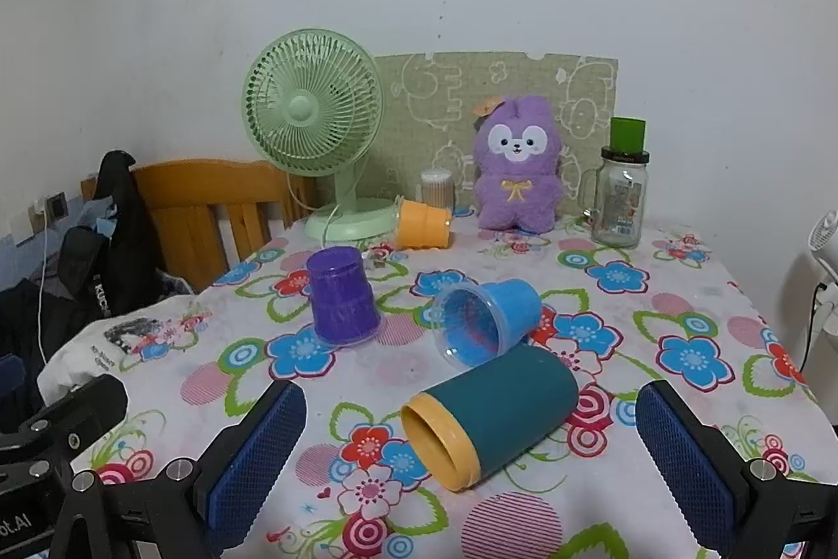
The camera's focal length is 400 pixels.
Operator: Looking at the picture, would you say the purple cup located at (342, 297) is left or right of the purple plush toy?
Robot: left
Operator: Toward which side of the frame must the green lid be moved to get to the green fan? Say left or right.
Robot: left
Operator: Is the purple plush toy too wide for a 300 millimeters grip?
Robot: nope
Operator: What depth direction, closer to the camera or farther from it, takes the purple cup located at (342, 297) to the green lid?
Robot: farther
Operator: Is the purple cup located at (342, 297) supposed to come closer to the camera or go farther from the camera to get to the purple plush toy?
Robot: farther
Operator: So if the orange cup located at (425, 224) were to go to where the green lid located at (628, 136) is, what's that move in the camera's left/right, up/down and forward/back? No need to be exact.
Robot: right 278 millimeters, then up 122 millimeters, then back 35 millimeters
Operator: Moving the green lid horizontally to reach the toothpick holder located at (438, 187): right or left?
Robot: left
